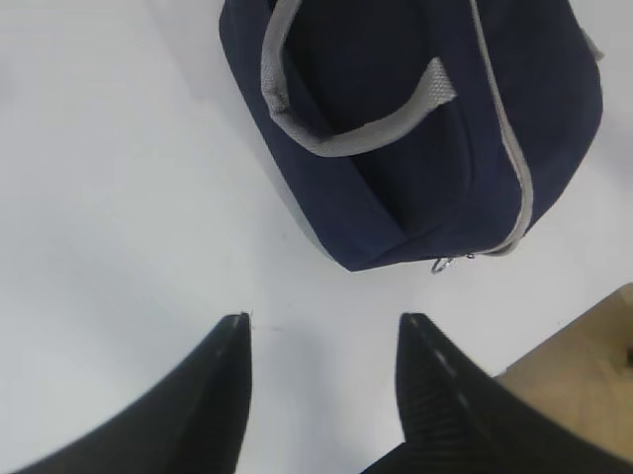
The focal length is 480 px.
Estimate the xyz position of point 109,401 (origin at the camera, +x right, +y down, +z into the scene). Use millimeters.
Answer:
(-143, 121, 333)

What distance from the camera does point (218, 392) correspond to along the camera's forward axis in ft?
0.281

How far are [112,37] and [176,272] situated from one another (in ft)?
0.596

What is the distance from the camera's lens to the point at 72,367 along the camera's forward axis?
1.085 ft

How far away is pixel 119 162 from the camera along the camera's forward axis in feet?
1.161

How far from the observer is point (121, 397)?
33.4 cm

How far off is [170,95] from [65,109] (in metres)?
0.073

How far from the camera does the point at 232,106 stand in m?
0.376

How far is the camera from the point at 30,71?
350 mm

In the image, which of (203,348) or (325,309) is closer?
(203,348)

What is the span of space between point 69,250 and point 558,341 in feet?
1.274

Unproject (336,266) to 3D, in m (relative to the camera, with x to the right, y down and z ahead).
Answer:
(0.013, 0.033, 0.376)

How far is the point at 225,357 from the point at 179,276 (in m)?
0.273

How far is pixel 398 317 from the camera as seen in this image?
1.250ft

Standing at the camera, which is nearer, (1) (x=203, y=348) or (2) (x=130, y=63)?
(1) (x=203, y=348)

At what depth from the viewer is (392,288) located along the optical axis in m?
0.383

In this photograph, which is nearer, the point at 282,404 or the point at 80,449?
the point at 80,449
